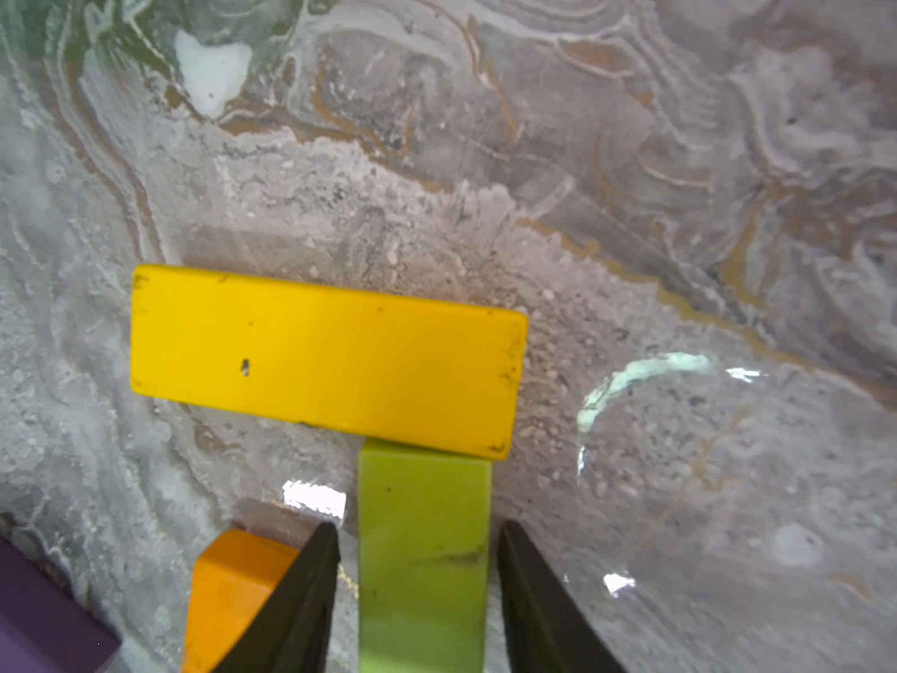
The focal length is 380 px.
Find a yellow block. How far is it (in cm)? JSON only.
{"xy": [393, 368], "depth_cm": 8.1}
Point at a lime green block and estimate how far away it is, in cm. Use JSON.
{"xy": [422, 492], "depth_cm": 8.4}
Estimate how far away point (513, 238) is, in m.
0.089
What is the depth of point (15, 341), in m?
0.113
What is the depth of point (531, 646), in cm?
7.2
